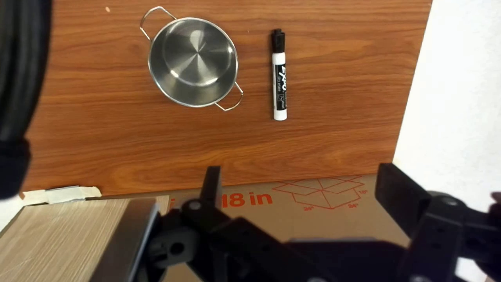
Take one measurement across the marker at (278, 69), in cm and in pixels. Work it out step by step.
True size ≈ 12.3 cm
Endpoints: (277, 29), (280, 120)
Size in the image = √((280 - 277)² + (120 - 29)²) = 91 px
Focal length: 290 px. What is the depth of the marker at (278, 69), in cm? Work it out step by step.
Depth = focal length · true size / size in the image = 290 · 12.3 / 91 = 39.2 cm
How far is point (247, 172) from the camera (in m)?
0.464
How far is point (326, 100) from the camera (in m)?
0.423
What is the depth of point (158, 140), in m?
0.422
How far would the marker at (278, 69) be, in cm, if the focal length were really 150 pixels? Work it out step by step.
Depth = focal length · true size / size in the image = 150 · 12.3 / 91 = 20.3 cm
